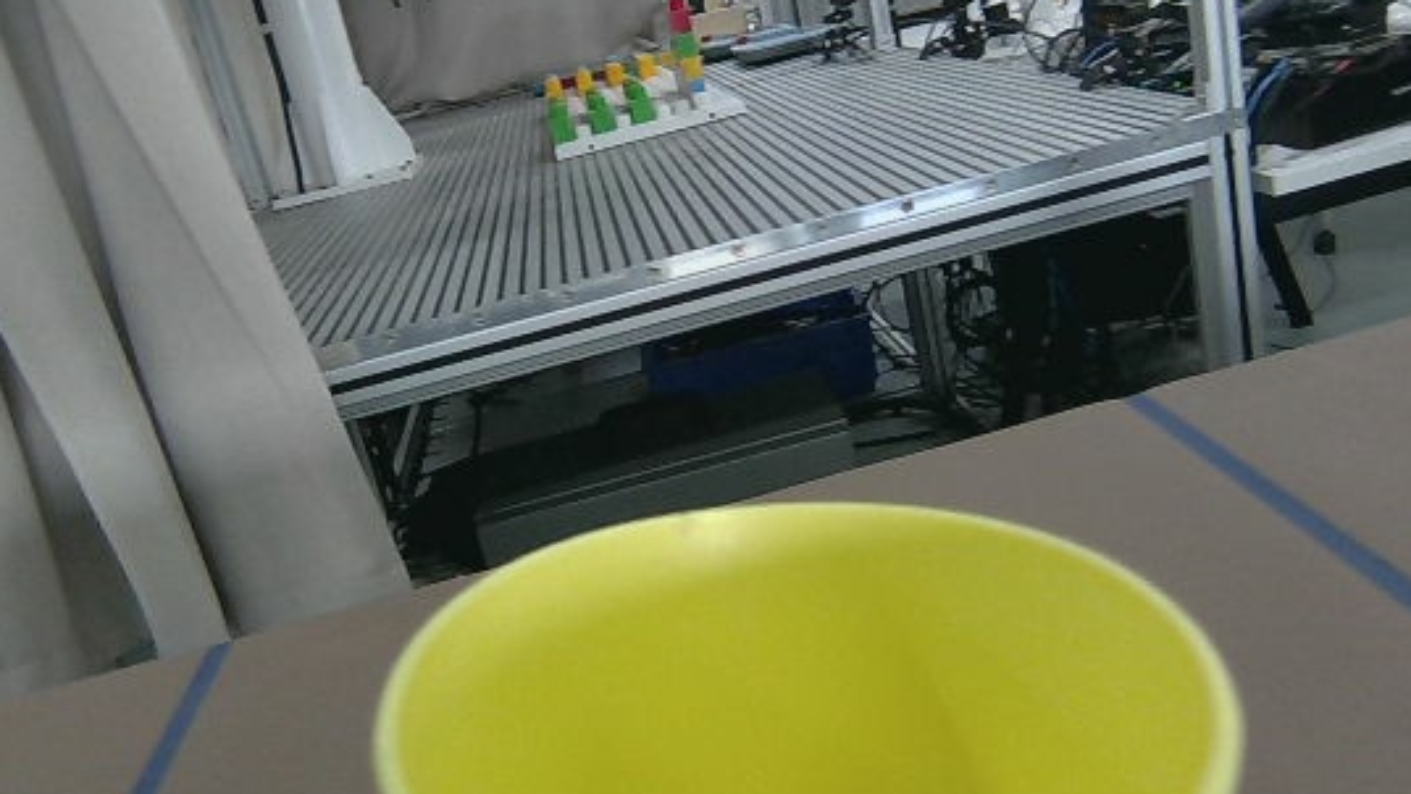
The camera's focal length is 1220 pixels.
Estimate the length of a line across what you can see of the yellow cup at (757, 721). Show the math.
Actual size: about 7.4 cm
Opposite edges: (379, 721), (1238, 721)
Size in the image = 1238 - 379 = 859 px
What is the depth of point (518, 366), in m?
1.087
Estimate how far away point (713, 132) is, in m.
1.765
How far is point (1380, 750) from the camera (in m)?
0.301
